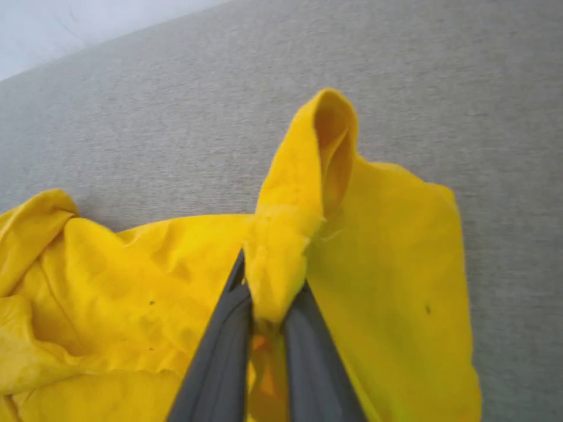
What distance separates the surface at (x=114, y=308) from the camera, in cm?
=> 15
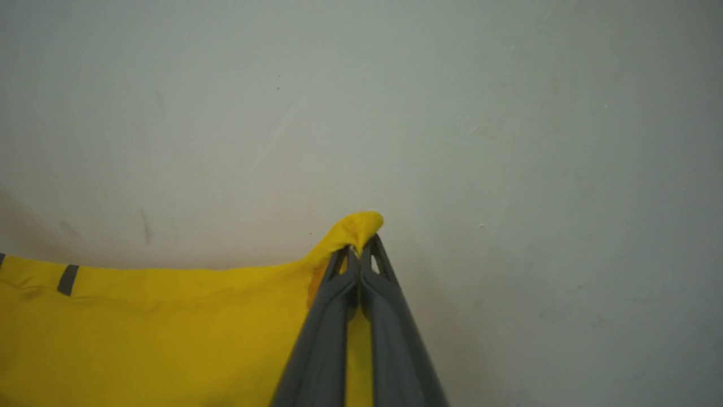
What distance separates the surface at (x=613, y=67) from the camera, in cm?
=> 13
